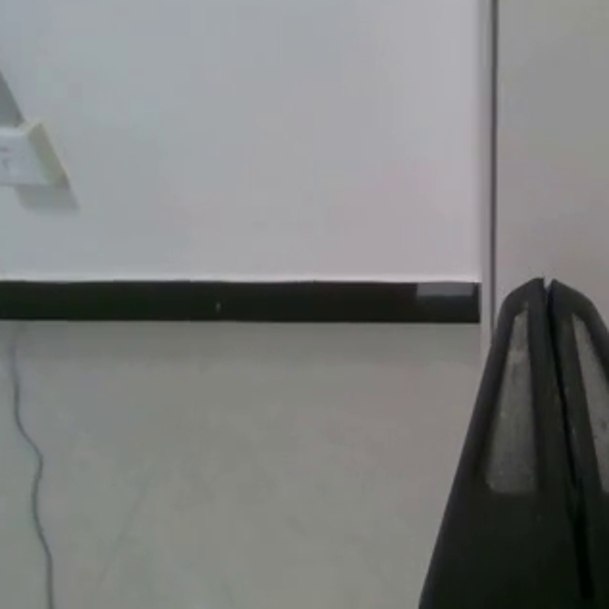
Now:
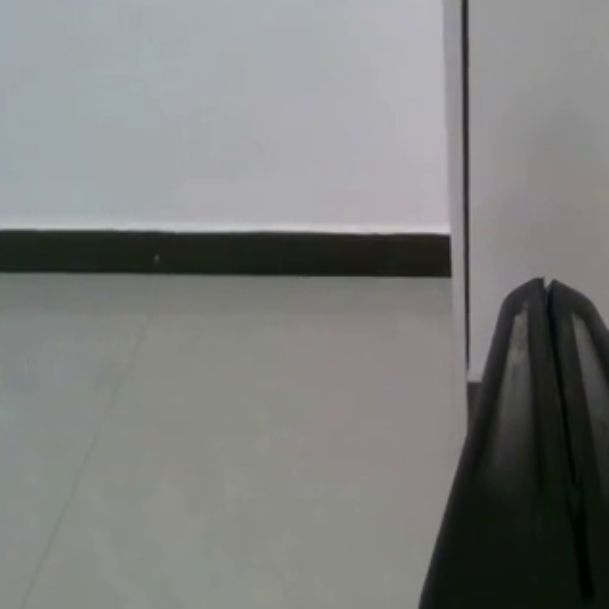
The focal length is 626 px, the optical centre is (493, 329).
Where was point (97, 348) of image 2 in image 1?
[164, 381]
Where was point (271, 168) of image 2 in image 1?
[324, 225]
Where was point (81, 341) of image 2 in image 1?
[151, 375]
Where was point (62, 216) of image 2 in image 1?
[143, 269]
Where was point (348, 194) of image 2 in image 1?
[387, 247]
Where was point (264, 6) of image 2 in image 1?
[328, 93]
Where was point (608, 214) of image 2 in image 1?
[605, 228]
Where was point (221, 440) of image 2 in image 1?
[273, 456]
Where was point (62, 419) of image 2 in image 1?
[134, 439]
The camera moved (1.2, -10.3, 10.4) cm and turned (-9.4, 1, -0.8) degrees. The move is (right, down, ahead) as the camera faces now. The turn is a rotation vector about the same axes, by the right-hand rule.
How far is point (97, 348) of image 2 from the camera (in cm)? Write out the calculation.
Match in image 1: (164, 381)
Lens distortion: small
With the camera's turn undone = (164, 381) rotated by (9.4, -1, 0.8) degrees = (150, 273)
Disparity in y = 273 - 348 = -75 px
Pixels from centre = 273 - 329 = -56 px
Depth = (focal length * move down - pixels from centre * move ahead) / disparity = (626 * (-10.3) - (-56) * 10.4) / (-75) = (-6447.8 - (-582.4)) / (-75) = -5865.4 / (-75) = 78.2 cm
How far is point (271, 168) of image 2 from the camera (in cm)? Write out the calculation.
Match in image 1: (324, 225)
Lens distortion: small
With the camera's turn undone = (324, 225) rotated by (9.4, -1, 0.8) degrees = (307, 112)
Disparity in y = 112 - 168 = -56 px
Pixels from centre = 112 - 329 = -217 px
Depth = (focal length * move down - pixels from centre * move ahead) / disparity = (626 * (-10.3) - (-217) * 10.4) / (-56) = (-6447.8 - (-2256.8)) / (-56) = -4191 / (-56) = 74.8 cm
